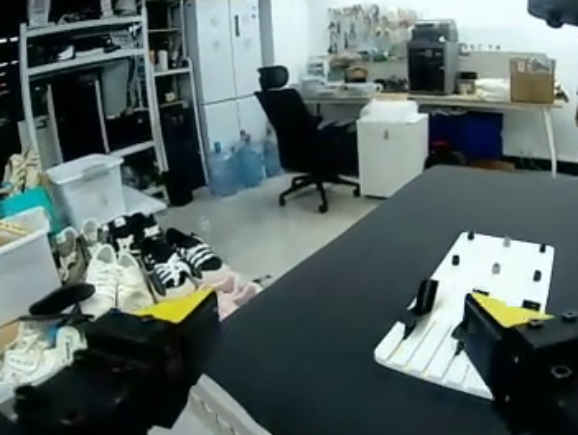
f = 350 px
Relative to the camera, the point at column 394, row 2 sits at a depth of 2.94 metres.
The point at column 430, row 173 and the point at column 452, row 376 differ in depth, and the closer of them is the point at column 452, row 376.
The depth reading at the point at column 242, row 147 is 3.17 metres.
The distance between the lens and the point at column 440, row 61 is 2.44 metres.
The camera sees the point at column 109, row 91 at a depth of 2.92 metres.
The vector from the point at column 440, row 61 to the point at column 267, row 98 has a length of 1.46 metres.
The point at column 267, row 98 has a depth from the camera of 2.26 metres.
